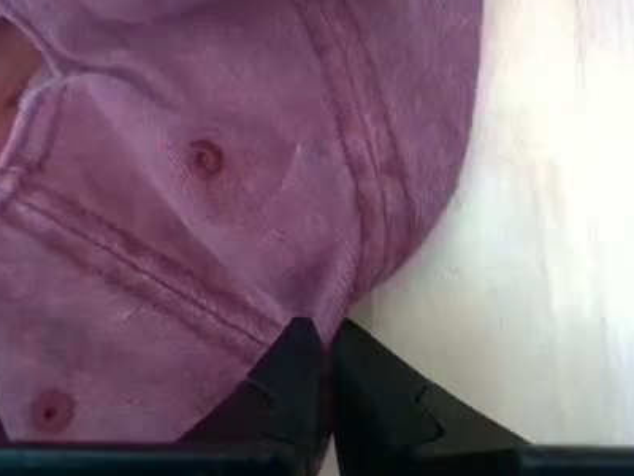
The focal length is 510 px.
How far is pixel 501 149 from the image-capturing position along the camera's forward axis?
4.54 inches

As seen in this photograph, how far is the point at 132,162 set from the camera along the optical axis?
10.0cm

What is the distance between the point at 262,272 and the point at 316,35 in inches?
1.85

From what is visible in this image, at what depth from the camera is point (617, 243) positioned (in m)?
0.110

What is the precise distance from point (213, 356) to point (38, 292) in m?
0.037

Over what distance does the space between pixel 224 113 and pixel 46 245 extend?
0.044 m

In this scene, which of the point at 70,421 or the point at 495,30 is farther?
the point at 495,30

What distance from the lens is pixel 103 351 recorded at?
9.9cm

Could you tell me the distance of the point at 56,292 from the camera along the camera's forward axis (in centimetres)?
9.8

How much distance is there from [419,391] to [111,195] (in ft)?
0.224

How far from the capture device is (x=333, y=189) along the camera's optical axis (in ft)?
0.332

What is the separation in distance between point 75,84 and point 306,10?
0.048 metres

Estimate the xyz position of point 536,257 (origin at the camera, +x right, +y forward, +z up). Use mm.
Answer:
(46, 112, -4)

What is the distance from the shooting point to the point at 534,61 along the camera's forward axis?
0.117 meters

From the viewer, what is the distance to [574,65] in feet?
0.380

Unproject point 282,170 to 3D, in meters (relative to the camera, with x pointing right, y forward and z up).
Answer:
(-0.007, 0.102, 0.013)

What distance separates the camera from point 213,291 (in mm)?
101

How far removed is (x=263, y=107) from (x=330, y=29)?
19mm

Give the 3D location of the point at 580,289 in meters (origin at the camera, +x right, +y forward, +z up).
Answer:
(0.054, 0.110, -0.011)

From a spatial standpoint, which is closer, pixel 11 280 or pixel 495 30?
pixel 11 280
